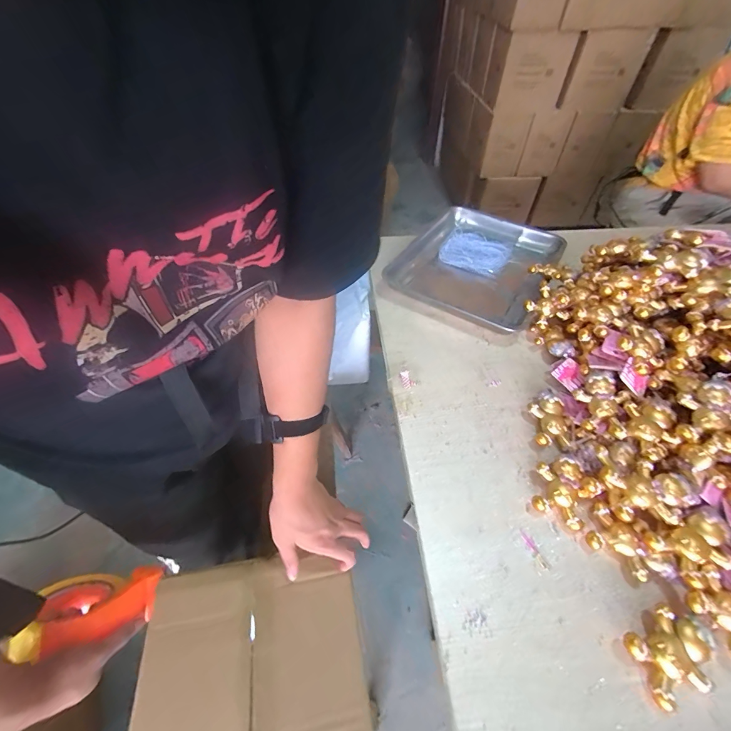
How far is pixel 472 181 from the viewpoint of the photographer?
2.048 meters

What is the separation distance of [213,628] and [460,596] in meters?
0.321

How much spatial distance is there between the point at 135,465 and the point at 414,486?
1.256 feet

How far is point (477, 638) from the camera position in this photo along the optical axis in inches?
16.87

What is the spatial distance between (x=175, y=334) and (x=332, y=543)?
1.096ft

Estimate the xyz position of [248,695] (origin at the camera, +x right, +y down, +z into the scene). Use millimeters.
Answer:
(-137, 388, 412)

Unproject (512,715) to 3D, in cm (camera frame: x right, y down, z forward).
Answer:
(16.1, 38.5, 38.6)

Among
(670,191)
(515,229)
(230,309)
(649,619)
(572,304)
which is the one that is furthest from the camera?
(670,191)

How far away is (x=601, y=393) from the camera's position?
581 millimetres

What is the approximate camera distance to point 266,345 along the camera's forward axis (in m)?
0.407

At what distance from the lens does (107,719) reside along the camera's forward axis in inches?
31.92

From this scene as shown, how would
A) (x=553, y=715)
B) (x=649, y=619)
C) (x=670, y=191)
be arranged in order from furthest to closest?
(x=670, y=191) → (x=649, y=619) → (x=553, y=715)

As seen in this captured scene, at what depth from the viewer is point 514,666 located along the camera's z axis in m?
0.412

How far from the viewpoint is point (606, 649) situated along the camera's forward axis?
424mm

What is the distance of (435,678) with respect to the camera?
0.909 metres

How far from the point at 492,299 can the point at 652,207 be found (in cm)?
78.5

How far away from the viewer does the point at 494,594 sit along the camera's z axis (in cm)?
45.6

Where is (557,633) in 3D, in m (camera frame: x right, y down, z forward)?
(0.237, 0.329, 0.432)

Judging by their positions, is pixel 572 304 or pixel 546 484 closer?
pixel 546 484

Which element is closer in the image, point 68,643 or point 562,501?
point 68,643

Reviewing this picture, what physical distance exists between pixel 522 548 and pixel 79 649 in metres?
0.555

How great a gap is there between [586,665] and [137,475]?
1.939 ft

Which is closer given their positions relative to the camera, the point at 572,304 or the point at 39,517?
the point at 572,304
